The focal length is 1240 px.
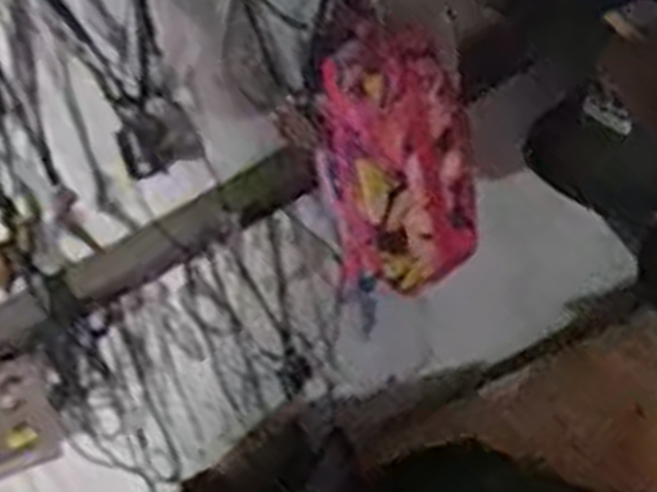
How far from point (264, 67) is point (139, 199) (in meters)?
0.146

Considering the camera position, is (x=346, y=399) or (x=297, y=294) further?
(x=346, y=399)

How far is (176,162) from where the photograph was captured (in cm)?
96.6

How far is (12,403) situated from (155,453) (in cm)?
16.2

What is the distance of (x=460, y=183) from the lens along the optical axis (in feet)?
3.046

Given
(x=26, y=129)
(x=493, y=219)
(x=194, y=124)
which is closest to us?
(x=26, y=129)

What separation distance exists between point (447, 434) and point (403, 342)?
0.101 m

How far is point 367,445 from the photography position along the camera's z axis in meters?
1.195

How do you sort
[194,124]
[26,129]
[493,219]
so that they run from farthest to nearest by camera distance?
1. [493,219]
2. [194,124]
3. [26,129]

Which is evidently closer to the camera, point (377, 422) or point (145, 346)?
point (145, 346)

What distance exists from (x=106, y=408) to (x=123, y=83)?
29.6 cm

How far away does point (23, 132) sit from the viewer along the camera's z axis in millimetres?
889

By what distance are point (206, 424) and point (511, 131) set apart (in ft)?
1.255

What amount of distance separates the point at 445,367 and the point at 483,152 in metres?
0.234

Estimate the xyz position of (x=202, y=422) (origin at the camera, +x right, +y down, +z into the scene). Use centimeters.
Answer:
(-10.9, 15.7, 112.6)

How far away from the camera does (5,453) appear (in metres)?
0.959

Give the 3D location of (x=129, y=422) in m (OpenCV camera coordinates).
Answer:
(-0.159, 0.144, 1.041)

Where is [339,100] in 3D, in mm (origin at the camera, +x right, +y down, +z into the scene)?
(9, -103, 885)

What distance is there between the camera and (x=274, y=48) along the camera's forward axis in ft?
2.993

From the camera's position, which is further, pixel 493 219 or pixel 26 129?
pixel 493 219

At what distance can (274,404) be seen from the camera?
3.634 feet

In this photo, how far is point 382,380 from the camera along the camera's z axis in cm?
122.5

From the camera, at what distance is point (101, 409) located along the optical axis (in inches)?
40.35
